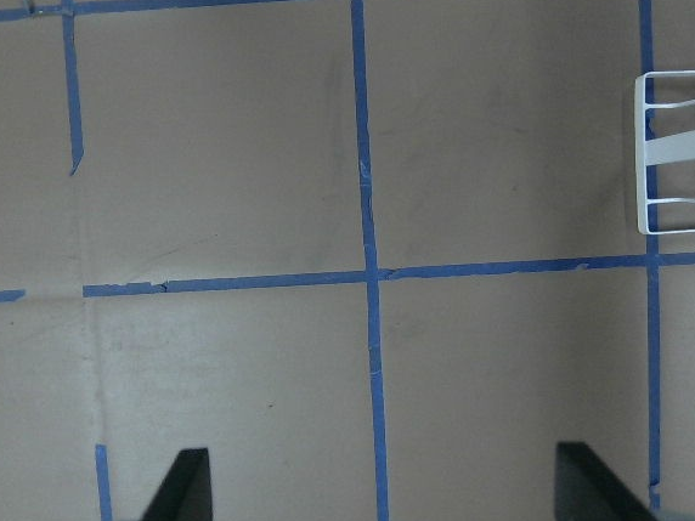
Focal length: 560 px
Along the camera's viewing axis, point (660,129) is 472 mm out.
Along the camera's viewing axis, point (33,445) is 497 mm out.
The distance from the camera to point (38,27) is 458 mm.
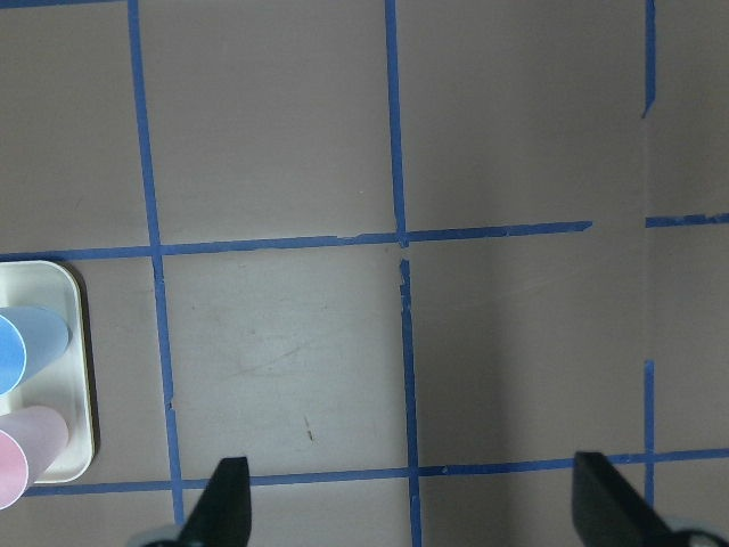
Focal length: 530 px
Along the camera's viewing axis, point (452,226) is 515 mm out.
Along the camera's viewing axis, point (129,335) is 524 mm out.
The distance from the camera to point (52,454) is 497 mm.
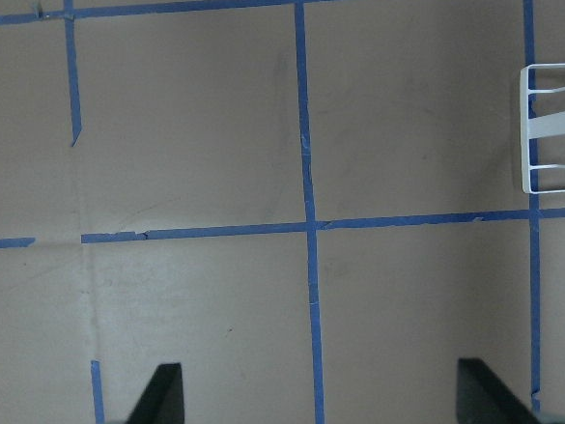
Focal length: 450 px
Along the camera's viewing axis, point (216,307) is 493 mm out.
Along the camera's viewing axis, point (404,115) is 470 mm out.
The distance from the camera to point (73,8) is 461 mm.
